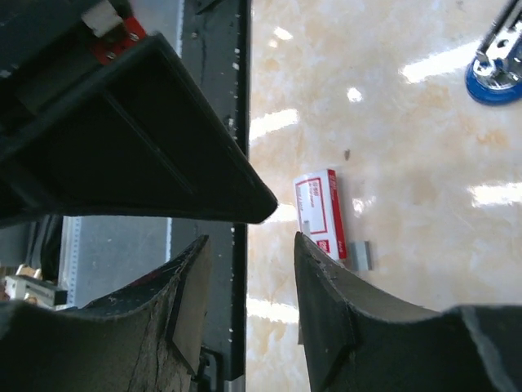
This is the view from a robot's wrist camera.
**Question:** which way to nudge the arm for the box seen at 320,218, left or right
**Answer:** The answer is right.

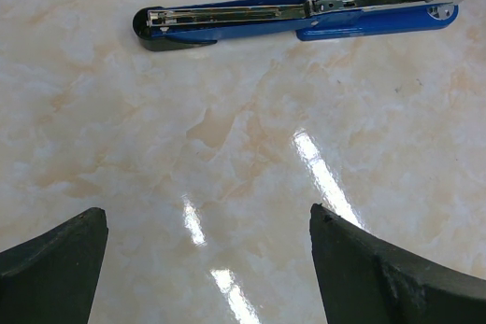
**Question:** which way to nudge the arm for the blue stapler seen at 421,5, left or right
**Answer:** The answer is right.

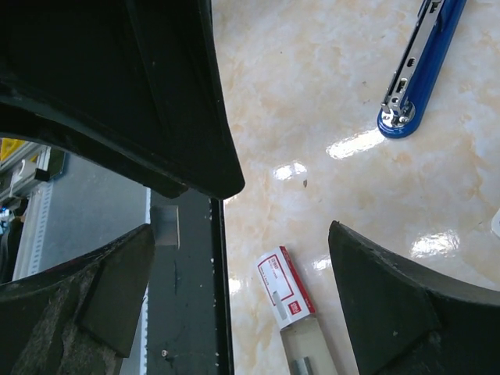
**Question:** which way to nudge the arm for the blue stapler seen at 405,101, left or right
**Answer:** The answer is right.

